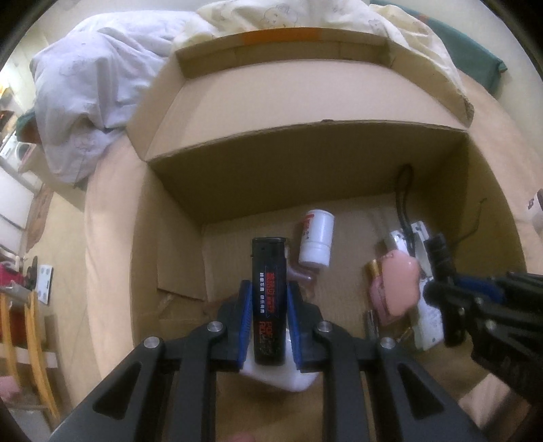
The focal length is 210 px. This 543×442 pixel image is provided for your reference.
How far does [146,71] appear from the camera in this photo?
0.939 ft

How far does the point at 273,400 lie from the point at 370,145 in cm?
22.1

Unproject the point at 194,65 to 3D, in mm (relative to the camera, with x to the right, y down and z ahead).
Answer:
(-93, -205, 187)

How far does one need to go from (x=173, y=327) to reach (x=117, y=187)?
0.26 metres

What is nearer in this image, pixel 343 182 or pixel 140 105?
pixel 140 105

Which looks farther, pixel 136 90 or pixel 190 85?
pixel 136 90

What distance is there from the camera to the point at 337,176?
166 mm

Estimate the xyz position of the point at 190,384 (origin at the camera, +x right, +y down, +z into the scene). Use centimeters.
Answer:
(-2.4, 4.5, 4.7)

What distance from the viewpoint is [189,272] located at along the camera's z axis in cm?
15.9

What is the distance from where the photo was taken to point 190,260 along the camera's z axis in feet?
0.55

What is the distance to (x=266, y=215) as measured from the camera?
0.678 ft

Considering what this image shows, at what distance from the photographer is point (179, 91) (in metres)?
0.18

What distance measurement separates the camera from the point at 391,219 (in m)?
0.19

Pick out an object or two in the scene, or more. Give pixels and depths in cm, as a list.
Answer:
- white charger (288, 377): 11.1 cm

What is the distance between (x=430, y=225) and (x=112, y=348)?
1.289 ft

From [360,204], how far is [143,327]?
21.2 cm

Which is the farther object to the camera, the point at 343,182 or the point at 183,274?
the point at 343,182

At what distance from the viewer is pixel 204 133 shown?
0.396 feet
